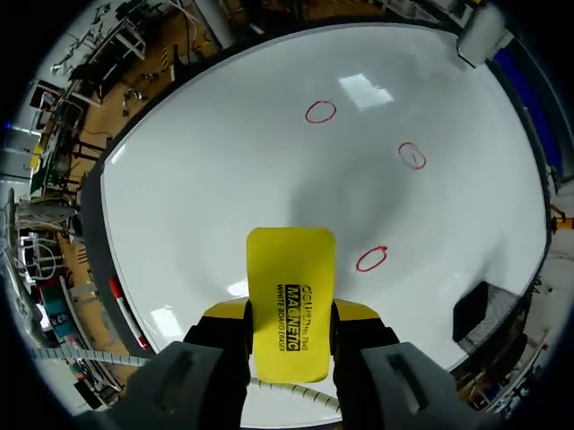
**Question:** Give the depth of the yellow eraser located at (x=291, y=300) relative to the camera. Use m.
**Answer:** 0.095

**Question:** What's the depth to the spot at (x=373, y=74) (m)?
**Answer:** 0.166

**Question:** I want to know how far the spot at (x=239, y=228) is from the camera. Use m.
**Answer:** 0.182

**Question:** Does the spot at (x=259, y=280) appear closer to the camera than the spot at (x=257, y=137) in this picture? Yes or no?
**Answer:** Yes.

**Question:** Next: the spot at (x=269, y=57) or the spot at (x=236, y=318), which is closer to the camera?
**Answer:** spot at (x=236, y=318)

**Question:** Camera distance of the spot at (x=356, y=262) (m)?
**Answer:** 0.170

